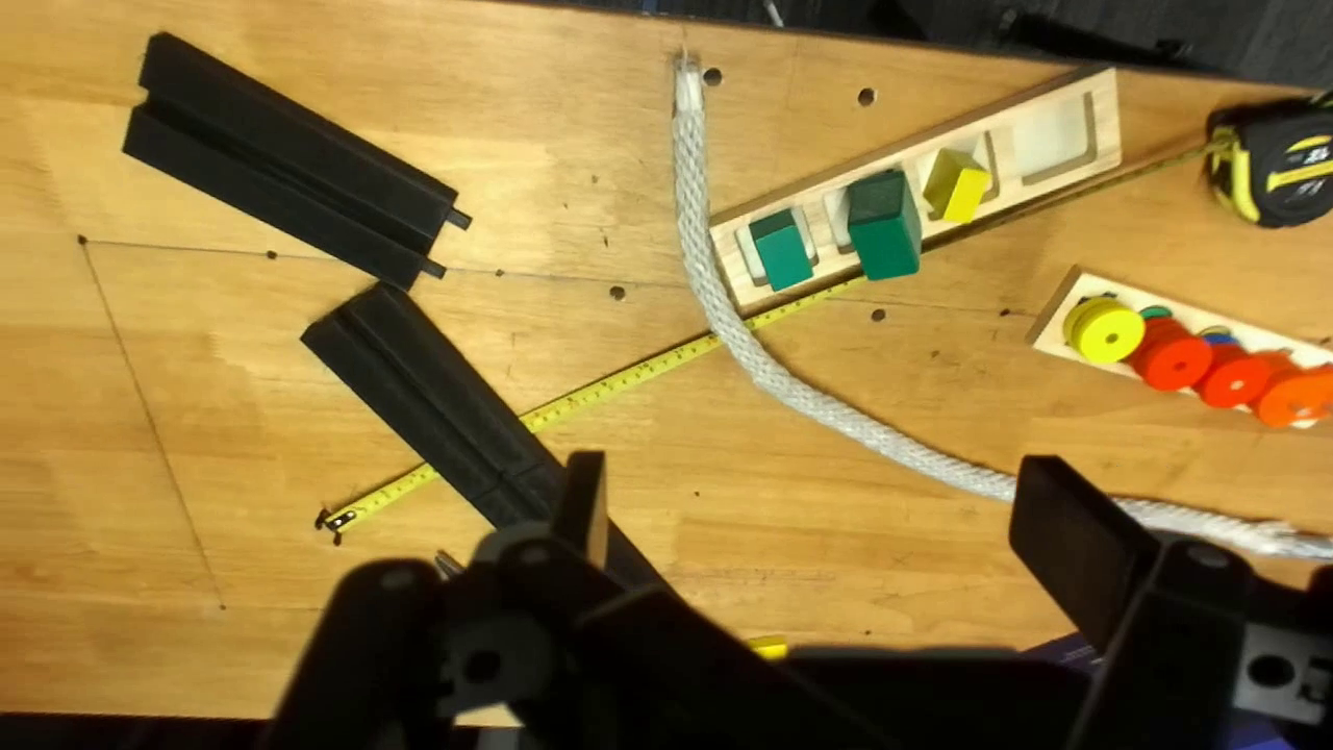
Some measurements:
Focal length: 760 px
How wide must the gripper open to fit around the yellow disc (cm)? 4.5cm
